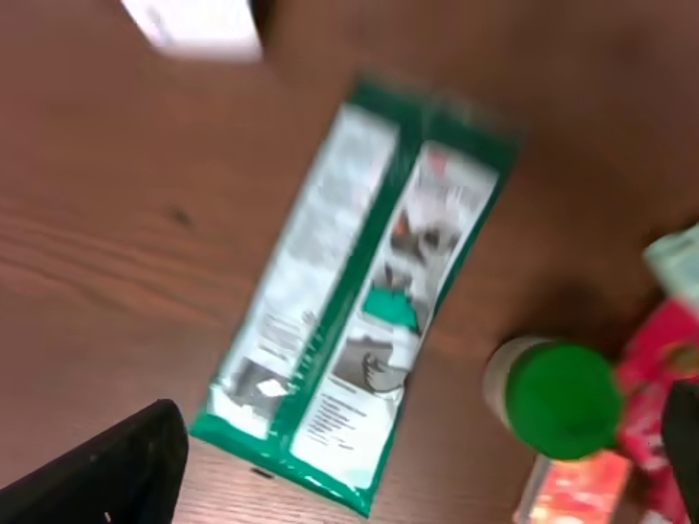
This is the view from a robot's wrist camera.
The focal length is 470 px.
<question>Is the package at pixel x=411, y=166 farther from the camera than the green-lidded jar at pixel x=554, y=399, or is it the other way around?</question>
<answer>The package.</answer>
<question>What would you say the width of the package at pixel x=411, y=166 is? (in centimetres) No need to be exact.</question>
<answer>~13 cm.</answer>
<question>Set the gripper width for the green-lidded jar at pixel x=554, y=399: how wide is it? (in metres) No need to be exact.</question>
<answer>~0.09 m.</answer>
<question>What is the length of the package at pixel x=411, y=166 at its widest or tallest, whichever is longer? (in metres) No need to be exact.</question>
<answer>~0.30 m.</answer>
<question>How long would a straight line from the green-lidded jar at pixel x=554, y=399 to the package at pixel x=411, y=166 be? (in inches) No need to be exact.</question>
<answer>~8 in.</answer>
